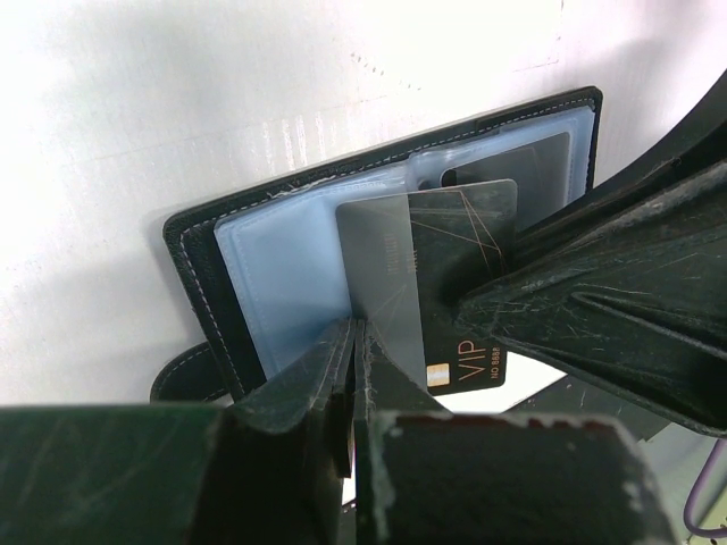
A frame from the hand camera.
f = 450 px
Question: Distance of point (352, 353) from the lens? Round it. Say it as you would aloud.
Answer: Four inches.

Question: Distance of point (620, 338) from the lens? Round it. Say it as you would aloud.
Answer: Five inches.

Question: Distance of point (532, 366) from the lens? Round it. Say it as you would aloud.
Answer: Nine inches.

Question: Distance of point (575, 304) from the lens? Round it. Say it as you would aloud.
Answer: Five inches.

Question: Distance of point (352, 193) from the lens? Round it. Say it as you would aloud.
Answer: Five inches.

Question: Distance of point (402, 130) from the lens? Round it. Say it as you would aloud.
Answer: Five inches.

